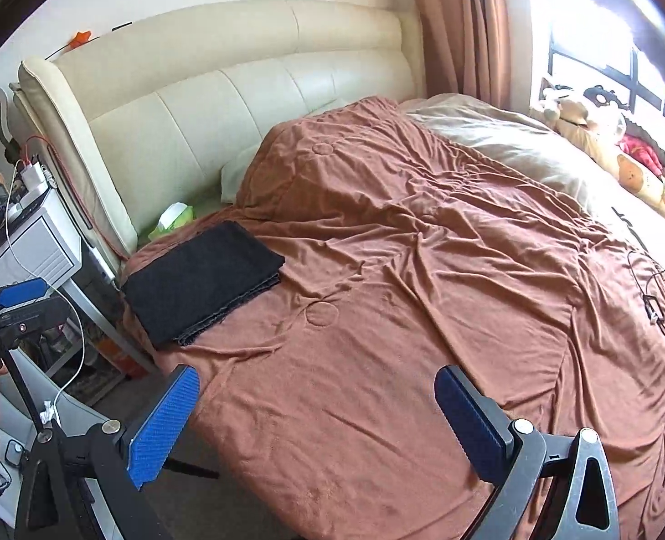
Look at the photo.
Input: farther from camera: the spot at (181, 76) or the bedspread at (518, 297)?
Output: the spot at (181, 76)
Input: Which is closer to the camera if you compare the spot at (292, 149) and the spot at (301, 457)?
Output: the spot at (301, 457)
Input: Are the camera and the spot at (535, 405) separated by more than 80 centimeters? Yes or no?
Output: no
